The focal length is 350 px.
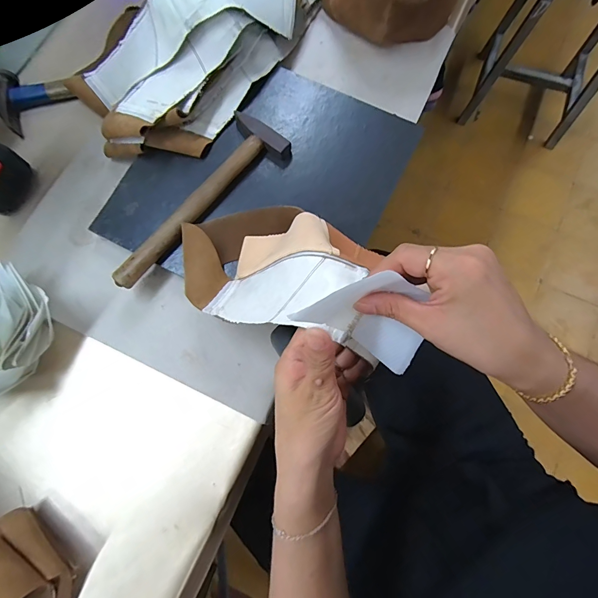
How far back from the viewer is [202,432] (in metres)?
0.39

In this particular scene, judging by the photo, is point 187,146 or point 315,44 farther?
point 315,44

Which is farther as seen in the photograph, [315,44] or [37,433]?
[315,44]

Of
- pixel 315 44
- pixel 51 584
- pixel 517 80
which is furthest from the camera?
pixel 517 80

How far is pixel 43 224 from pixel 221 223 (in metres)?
0.24

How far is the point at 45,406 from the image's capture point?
1.318 ft

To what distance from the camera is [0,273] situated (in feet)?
1.29

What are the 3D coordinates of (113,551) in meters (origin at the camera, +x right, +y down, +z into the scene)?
(-0.188, 0.255, 0.365)

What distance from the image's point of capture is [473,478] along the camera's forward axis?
41.6 centimetres

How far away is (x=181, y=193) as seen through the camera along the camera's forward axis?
1.435 ft

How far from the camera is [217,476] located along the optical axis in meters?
0.38

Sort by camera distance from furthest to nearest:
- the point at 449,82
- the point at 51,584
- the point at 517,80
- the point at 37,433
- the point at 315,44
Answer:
the point at 449,82 > the point at 517,80 > the point at 315,44 > the point at 37,433 > the point at 51,584

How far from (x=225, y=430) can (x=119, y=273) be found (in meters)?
0.21

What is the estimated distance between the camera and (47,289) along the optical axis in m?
0.42

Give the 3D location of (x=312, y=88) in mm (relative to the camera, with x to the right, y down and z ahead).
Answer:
(18, -274, 452)

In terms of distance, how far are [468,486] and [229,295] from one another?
347 millimetres

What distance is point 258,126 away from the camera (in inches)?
16.75

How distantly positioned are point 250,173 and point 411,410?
38.3cm

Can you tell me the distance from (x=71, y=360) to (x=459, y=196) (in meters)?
1.23

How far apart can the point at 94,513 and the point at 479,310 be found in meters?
0.42

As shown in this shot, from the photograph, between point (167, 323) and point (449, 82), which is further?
point (449, 82)

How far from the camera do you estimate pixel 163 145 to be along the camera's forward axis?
1.386 ft

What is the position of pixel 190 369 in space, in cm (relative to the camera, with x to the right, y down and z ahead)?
(-12.3, 7.9, 40.2)
